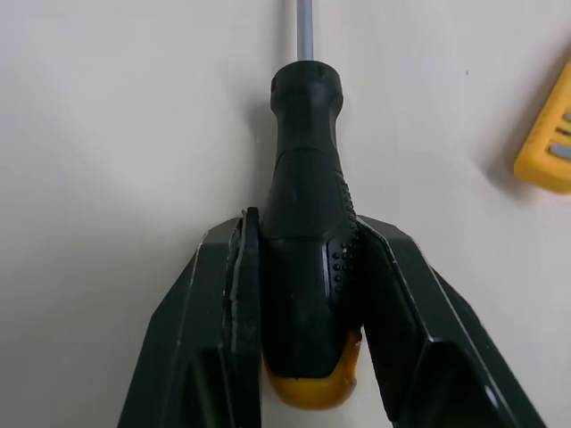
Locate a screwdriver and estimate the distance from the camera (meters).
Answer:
[308, 160], 0.090 meters

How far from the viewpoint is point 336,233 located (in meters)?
0.078

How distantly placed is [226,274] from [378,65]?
98mm

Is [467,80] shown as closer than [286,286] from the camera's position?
No

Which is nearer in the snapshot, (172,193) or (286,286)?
(286,286)

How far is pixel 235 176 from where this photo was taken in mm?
109

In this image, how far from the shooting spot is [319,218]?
0.079 m

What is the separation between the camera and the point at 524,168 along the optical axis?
0.353ft

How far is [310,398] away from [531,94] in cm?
12.5

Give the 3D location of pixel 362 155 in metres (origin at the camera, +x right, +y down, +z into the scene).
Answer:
(0.025, -0.019, 0.115)

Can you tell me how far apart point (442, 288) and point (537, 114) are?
0.096 metres

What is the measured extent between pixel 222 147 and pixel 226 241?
0.045 metres

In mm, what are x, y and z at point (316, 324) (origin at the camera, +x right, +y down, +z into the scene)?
(6, 24, 74)

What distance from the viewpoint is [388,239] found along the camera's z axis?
73mm

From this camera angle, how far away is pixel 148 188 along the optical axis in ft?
0.342

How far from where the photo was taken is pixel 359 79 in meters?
0.122

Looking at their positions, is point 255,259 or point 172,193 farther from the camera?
point 172,193

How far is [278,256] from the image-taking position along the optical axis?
0.077 m
